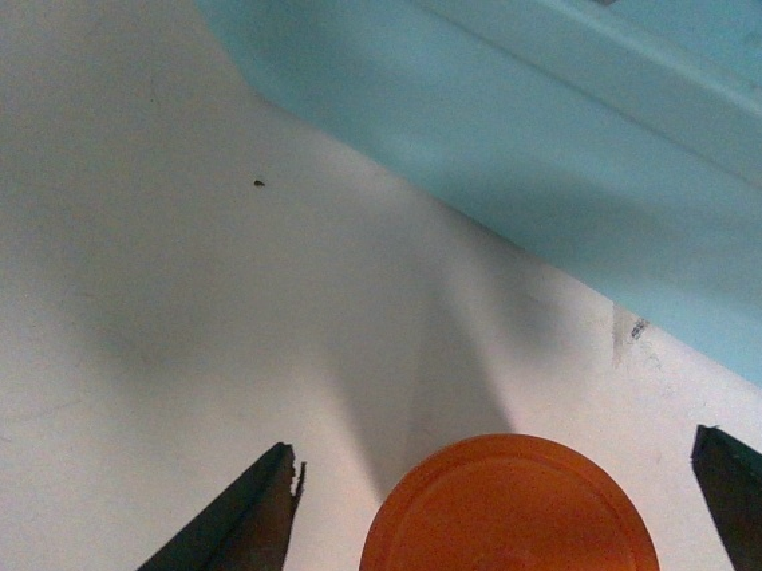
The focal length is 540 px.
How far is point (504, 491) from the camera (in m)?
0.085
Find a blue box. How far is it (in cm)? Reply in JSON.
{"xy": [601, 176], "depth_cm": 11.2}
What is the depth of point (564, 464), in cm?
8.7
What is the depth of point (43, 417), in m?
0.160
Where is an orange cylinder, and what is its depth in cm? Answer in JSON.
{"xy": [509, 543], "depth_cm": 8.3}
